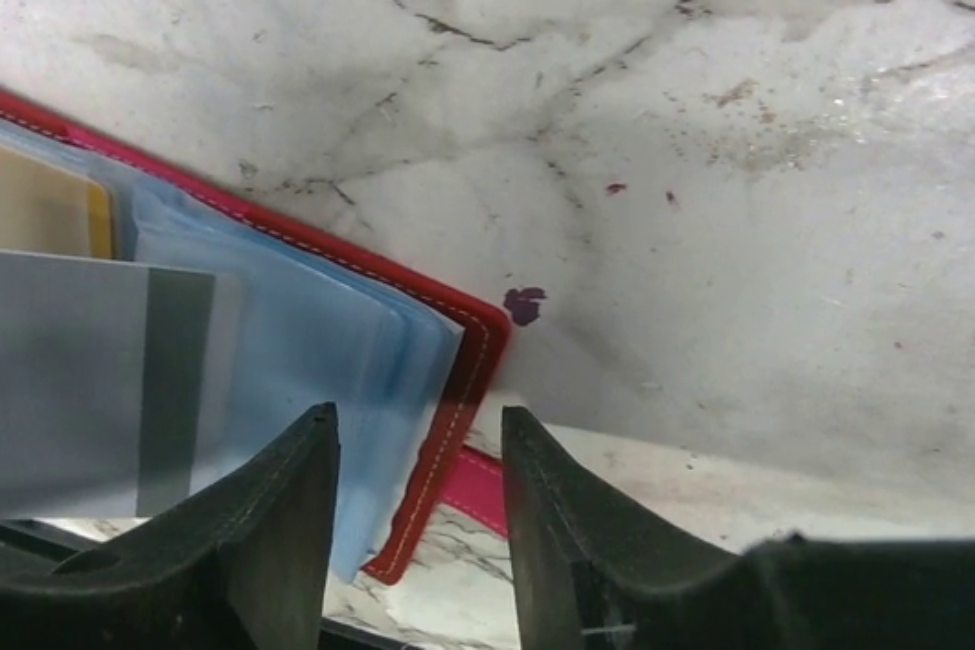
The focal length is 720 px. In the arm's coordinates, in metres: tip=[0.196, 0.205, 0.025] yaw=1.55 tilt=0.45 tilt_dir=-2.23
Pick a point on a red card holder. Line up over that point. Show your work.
Red card holder: pixel (484, 323)
Going straight down, the gripper lands at: (431, 401)
Gap right in the image ~ 0.010 m
Gap up in the image ~ 0.019 m
Image right, in the arm's axes = (cos(yaw), sin(yaw)) = (cos(1.55), sin(1.55)) = (0.021, 1.000)
Image up, in the arm's axes = (-sin(yaw), cos(yaw)) = (-1.000, 0.021)
Move = gap right * image right + gap up * image up = 0.010 * (0.021, 1.000) + 0.019 * (-1.000, 0.021) = (-0.019, 0.010) m
New position = tip + move = (0.196, 0.205) + (-0.019, 0.010) = (0.177, 0.215) m
Distance to move = sqrt((-0.019)**2 + 0.010**2) = 0.021 m
Lined up to begin with (within 0.02 m)? 0.021 >= 0.02, so no
